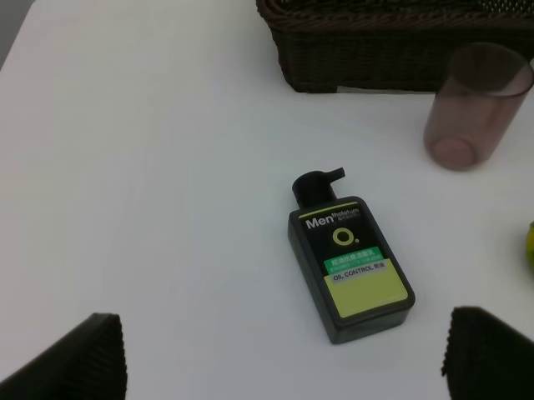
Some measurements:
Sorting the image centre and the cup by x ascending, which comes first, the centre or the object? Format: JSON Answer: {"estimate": "the centre"}
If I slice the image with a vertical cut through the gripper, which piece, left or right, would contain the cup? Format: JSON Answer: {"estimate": "right"}
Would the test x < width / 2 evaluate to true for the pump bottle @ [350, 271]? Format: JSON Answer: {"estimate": "no"}
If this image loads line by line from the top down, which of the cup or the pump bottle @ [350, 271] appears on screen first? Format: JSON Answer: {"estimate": "the cup"}
